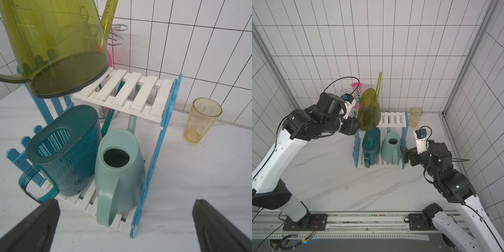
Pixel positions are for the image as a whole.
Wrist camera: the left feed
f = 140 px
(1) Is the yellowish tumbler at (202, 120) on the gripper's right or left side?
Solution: right
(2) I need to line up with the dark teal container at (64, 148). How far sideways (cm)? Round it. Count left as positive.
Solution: +12
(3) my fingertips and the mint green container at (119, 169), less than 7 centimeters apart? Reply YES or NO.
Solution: NO.
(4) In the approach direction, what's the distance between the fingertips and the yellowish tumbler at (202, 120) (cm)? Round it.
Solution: 33
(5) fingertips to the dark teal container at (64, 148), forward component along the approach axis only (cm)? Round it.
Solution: 16
